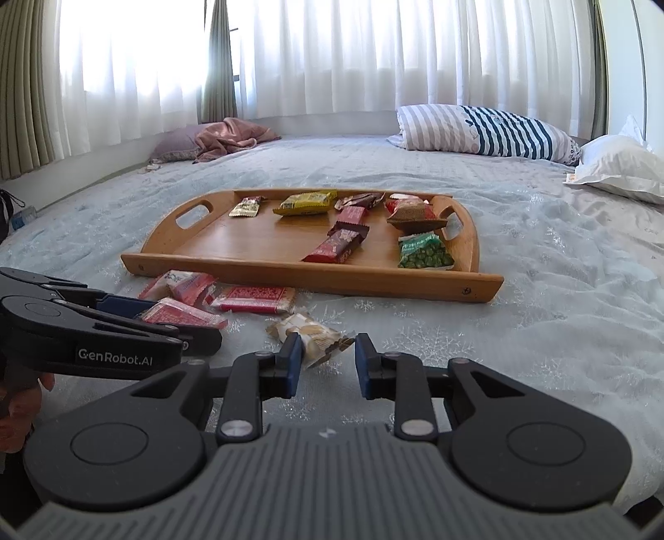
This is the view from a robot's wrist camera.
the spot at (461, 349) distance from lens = 18.7 centimetres
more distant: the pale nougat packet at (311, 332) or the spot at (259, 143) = The spot at (259, 143)
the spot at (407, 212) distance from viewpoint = 32.5 centimetres
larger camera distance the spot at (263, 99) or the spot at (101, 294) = The spot at (263, 99)
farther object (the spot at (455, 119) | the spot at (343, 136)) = The spot at (343, 136)
